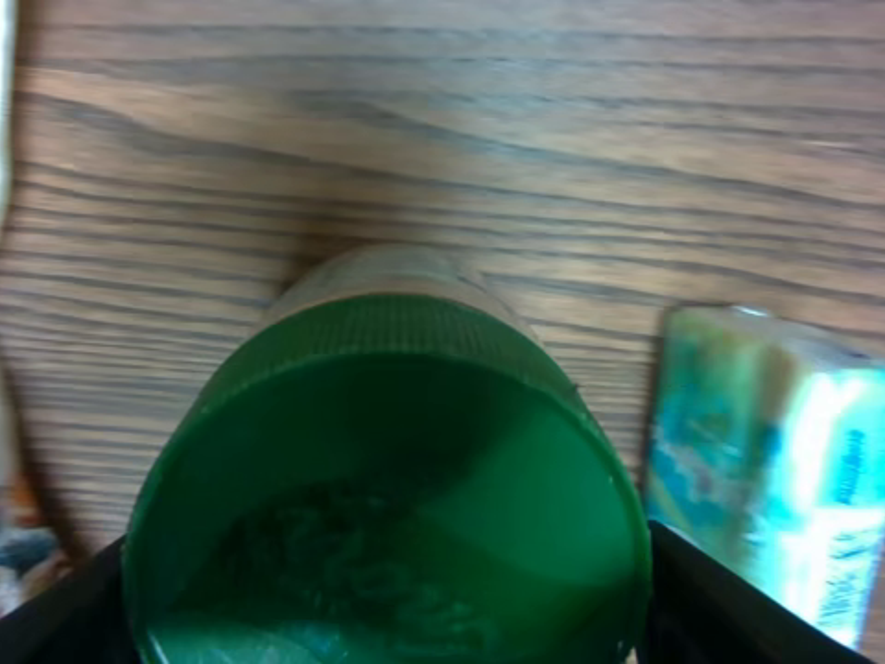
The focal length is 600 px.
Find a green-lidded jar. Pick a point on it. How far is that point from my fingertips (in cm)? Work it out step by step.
Where the fingertips would meet: at (421, 549), depth ≈ 9.5 cm
Green-lidded jar: at (388, 517), depth ≈ 6.9 cm
Forward = object depth − fingertip depth = 6.9 − 9.5 = -2.6 cm
Right of the fingertips ≈ -0.4 cm
Down from the fingertips ≈ -1.3 cm
Straight-line distance = √(forward² + right² + down²) = √((-2.6)² + (-0.4)² + (-1.3)²) = 2.9 cm
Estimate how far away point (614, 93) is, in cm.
14.0
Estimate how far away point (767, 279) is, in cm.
15.4
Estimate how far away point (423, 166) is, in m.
0.142
